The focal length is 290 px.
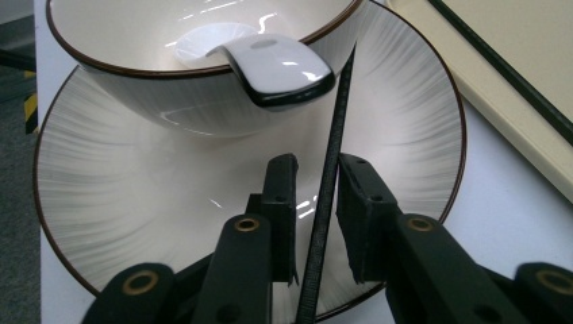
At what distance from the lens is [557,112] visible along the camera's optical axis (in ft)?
0.49

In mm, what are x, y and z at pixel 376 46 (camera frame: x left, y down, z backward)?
(-49, -63, -159)

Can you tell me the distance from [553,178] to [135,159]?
0.637ft

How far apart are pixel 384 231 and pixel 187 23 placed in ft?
0.45

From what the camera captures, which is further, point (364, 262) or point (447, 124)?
point (447, 124)

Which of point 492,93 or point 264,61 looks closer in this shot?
point 264,61

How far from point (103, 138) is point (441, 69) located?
165 mm

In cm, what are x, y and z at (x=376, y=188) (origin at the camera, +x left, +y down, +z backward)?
(-2.4, 0.7, -7.7)

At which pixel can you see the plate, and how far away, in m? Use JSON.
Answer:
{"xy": [122, 196], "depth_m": 0.136}

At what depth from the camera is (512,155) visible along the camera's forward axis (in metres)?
0.14

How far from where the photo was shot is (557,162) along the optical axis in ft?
0.45

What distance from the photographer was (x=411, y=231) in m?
0.06

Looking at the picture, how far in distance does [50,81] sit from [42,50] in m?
0.04

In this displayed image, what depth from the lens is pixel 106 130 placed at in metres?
0.15

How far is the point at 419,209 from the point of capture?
0.359 ft

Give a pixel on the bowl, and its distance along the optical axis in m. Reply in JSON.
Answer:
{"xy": [169, 101], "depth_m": 0.089}

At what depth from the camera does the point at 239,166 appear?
142 millimetres

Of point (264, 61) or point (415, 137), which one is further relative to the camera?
point (415, 137)

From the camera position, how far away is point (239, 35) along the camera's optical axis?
0.15 metres
